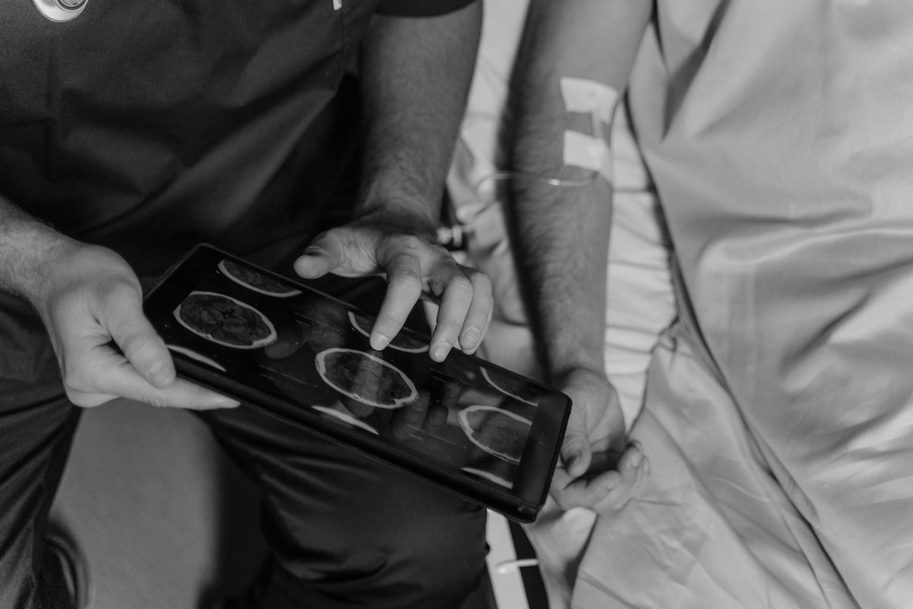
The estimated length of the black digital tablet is 24 centimetres.
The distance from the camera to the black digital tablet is 60 centimetres.
